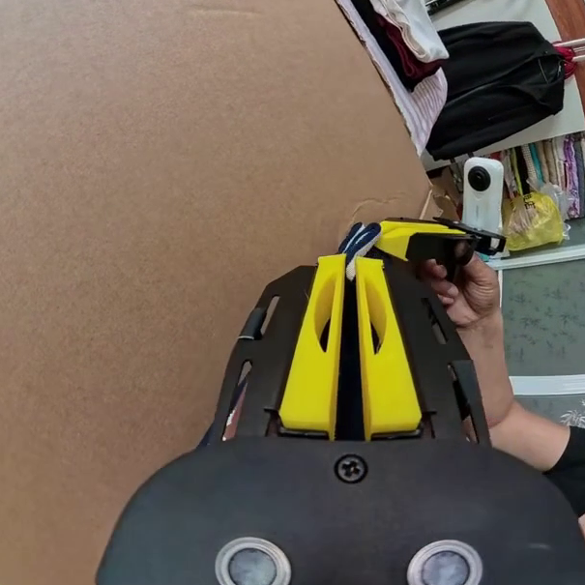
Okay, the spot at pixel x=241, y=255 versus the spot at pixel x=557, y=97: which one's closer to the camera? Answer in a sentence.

The spot at pixel x=241, y=255 is the nearer one.

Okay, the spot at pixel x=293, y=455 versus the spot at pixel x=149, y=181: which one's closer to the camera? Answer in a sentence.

The spot at pixel x=293, y=455 is the nearer one.

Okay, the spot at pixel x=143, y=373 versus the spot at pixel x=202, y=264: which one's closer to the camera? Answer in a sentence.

The spot at pixel x=143, y=373 is the nearer one.

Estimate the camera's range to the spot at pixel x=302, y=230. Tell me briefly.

Maybe 25.5 cm.

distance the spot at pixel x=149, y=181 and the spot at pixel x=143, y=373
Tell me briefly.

Best guess: 12.4 cm.

